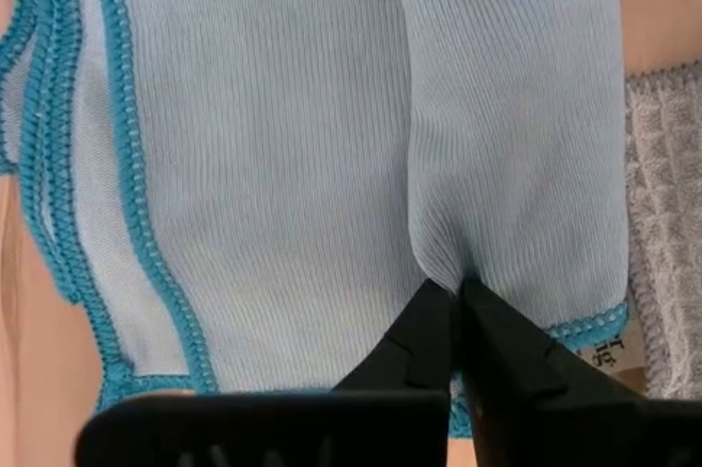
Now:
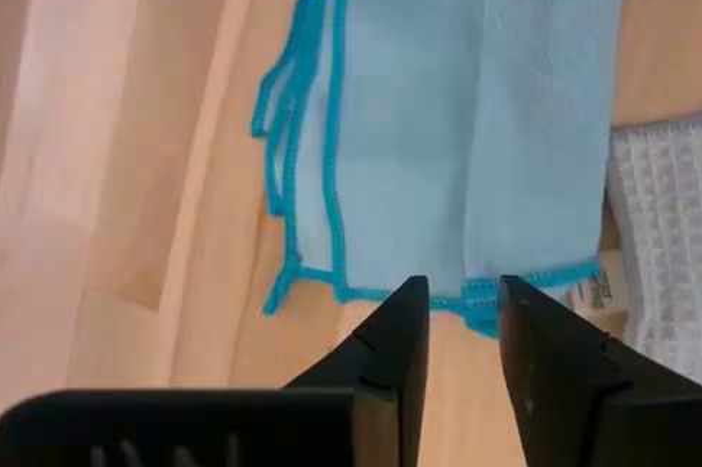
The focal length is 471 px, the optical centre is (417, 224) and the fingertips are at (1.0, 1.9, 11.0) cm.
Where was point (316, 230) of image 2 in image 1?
[146, 319]
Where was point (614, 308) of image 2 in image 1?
[627, 363]
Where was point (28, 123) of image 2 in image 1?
out of view
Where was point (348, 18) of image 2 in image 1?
out of view
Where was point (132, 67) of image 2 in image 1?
out of view
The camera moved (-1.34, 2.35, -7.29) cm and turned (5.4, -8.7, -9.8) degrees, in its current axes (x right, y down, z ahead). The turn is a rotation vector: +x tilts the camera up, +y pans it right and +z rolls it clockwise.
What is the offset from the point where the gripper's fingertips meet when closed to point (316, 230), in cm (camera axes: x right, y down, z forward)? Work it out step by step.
Match in image 1: (146, 319)
Lens distortion: small
Corrected for the turn = (146, 319) rotated by (-5.4, 8.7, 9.8) degrees = (215, 318)
Disparity in x = 215 − 316 = -101 px
Pixels from centre = 215 − 417 = -202 px
Depth = (focal length × move right − pixels from centre × move ahead) / disparity = (471 × (-1.34) − (-202) × (-7.29)) / (-101) = (-631.14 − 1472.58) / (-101) = -2103.72 / (-101) = 20.8 cm
Right of the camera = (x − centre x) × depth / focal length = (316 − 417) × 20.8 / 471 = -4.5 cm
Down from the camera = (y − centre y) × depth / focal length = (230 − 224) × 20.8 / 471 = 0.3 cm
From the fingertips = (right, down, depth) − fingertips = (-4.5, 0.3, 20.8) − (1.0, 1.9, 11.0) = (-5.5, -1.6, 9.8) cm
Between the fingers? no
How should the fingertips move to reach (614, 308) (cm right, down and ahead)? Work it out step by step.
Match in image 1: (627, 363)
Lens distortion: small
Corrected for the turn = (627, 363) rotated by (-5.4, 8.7, 9.8) degrees = (695, 472)
Disparity in y = 472 − 308 = 164 px
Pixels from centre = 472 − 224 = 248 px
Depth = (focal length × move down − pixels from centre × move ahead) / disparity = (471 × 2.35 − 248 × (-7.29)) / 164 = (1106.85 − (-1807.92)) / 164 = 2914.77 / 164 = 17.8 cm
Right of the camera = (x − centre x) × depth / focal length = (614 − 417) × 17.8 / 471 = 7.4 cm
Down from the camera = (y − centre y) × depth / focal length = (308 − 224) × 17.8 / 471 = 3.2 cm
From the fingertips = (right, down, depth) − fingertips = (7.4, 3.2, 17.8) − (1.0, 1.9, 11.0) = (6.4, 1.3, 6.8) cm
Between the fingers? no
